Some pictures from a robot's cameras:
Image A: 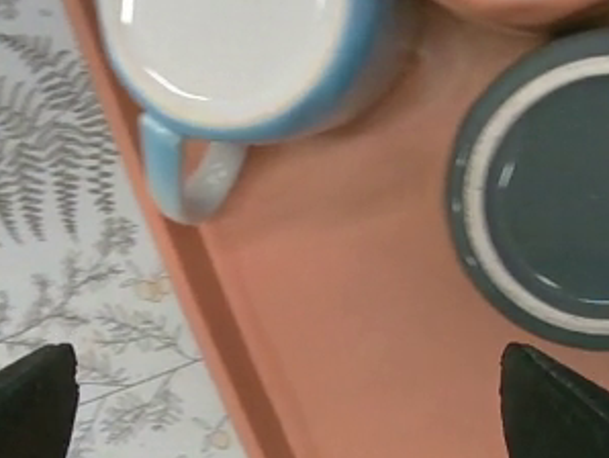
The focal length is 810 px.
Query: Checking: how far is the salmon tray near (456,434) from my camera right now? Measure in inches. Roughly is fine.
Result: 13 inches
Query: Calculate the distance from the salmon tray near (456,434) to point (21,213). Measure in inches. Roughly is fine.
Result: 9 inches
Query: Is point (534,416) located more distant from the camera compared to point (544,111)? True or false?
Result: false
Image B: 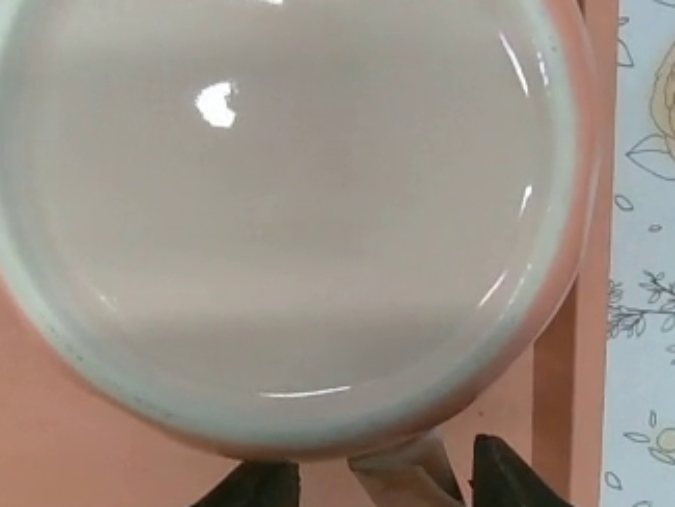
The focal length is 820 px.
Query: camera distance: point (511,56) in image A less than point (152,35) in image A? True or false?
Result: false
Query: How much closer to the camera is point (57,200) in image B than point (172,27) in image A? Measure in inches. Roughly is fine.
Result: 5 inches
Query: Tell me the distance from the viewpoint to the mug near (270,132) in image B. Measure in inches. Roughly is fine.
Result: 4 inches
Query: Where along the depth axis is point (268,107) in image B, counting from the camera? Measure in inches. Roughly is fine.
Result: 4 inches
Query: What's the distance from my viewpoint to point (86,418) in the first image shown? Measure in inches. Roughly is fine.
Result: 15 inches
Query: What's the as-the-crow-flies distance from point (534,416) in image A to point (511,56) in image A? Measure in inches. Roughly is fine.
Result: 7 inches
